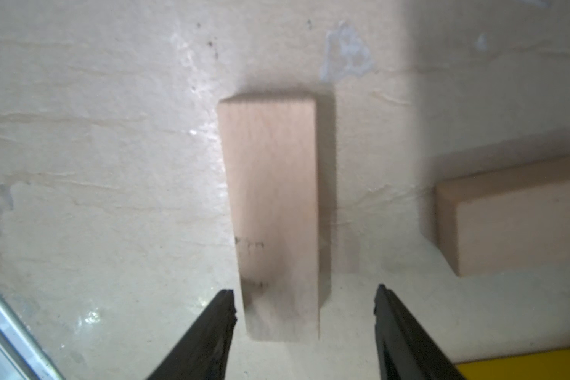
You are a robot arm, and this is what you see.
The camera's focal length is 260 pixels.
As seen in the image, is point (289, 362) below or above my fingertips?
below
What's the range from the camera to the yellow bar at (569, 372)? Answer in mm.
109 mm
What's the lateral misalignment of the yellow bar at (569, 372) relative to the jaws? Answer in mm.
112 mm right
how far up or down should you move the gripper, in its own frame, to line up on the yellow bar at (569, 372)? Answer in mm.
35 mm down
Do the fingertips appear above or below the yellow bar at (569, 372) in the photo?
above
